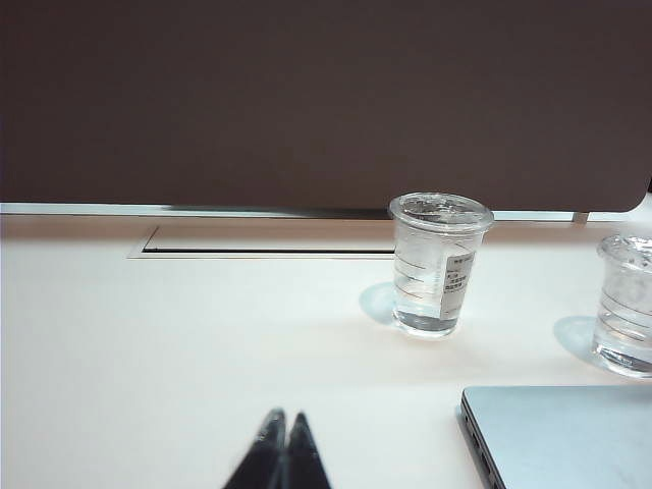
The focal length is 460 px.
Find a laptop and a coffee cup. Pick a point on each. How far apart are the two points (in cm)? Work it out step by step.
Laptop: pixel (565, 433), depth ≈ 32.2 cm
Coffee cup: pixel (627, 307), depth ≈ 39.7 cm
Offset in the image plane ≈ 11.9 cm
Depth offset = 39.7 - 32.2 = 7.5 cm
Straight-line distance = √(offset in the image plane² + depth offset²) = √(11.9² + 7.5²) = 14.1 cm
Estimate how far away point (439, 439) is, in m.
0.341
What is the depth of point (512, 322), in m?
0.499
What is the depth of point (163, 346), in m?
0.428
